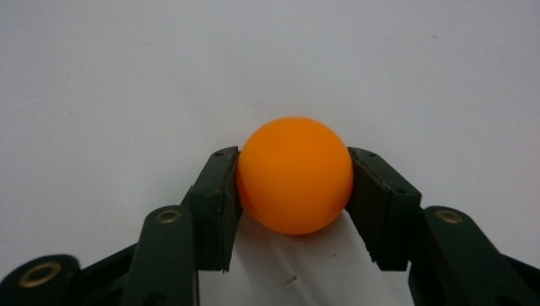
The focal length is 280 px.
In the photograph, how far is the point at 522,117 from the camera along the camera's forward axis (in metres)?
0.140

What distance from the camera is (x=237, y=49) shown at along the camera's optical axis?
5.48 inches

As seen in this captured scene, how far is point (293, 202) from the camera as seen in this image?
0.231 ft

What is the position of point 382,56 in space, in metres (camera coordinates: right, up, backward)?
(0.060, 0.051, -0.147)

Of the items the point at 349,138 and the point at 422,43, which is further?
the point at 422,43

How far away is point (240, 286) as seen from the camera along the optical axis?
0.098 meters

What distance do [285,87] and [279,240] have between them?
71mm

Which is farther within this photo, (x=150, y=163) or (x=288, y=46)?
(x=288, y=46)

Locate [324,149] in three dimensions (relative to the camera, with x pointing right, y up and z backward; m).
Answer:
(0.015, 0.001, -0.074)

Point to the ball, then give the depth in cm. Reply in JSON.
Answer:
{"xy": [294, 175], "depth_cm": 7.0}

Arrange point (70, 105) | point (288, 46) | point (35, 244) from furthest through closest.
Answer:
point (288, 46) > point (70, 105) > point (35, 244)

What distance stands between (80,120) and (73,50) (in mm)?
39

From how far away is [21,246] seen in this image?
0.096 metres

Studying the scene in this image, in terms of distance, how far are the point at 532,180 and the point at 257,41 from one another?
14.6 cm

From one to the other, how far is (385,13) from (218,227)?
15.7 cm

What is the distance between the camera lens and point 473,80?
5.77 inches

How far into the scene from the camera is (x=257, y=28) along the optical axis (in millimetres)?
146

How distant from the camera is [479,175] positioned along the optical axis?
125 millimetres
